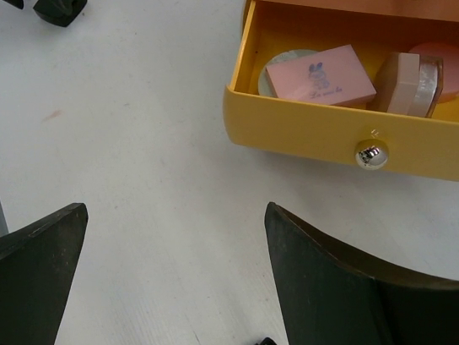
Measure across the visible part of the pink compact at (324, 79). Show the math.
Physical size ≈ 7.6 cm
Opposite edges: (271, 90), (365, 71)
Apparent size = √((365 − 271)² + (90 − 71)²) = 96 px
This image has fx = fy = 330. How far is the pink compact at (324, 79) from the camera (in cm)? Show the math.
Depth = focal length × physical size ÷ apparent size = 330 × 7.6 ÷ 96 = 26.1 cm
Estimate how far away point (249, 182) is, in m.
0.388
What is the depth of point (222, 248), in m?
0.365
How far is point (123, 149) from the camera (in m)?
0.428
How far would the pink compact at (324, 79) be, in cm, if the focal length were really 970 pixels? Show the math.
Depth = focal length × physical size ÷ apparent size = 970 × 7.6 ÷ 96 = 76.8 cm
